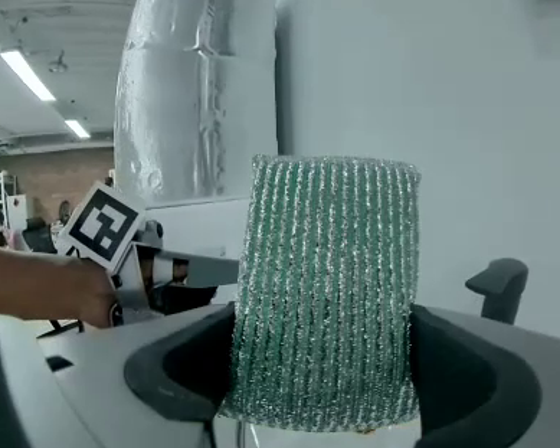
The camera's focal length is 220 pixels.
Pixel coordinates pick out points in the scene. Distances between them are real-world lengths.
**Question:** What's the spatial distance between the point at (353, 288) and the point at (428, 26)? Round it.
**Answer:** Approximately 44 centimeters.

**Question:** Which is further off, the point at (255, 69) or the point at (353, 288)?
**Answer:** The farther one is the point at (255, 69).

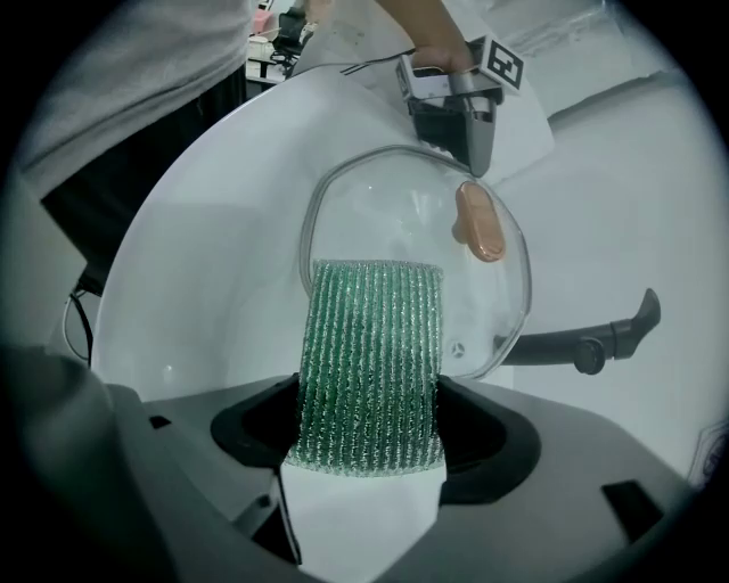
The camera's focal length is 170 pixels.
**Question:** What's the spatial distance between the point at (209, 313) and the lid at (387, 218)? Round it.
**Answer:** Approximately 23 centimeters.

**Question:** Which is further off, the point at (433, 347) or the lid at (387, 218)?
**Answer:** The farther one is the lid at (387, 218).

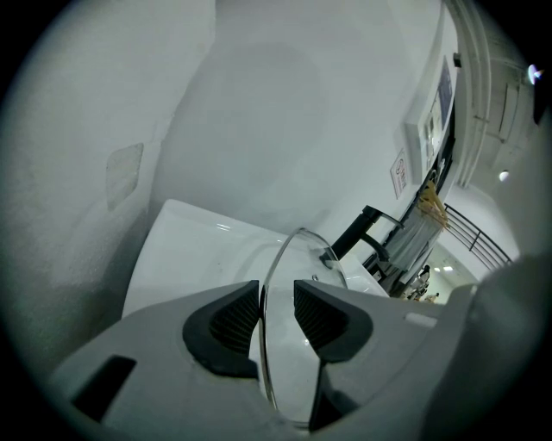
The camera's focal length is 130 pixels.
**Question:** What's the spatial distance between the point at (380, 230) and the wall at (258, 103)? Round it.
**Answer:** Approximately 74 centimeters.

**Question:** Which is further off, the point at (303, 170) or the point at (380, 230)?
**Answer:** The farther one is the point at (380, 230).

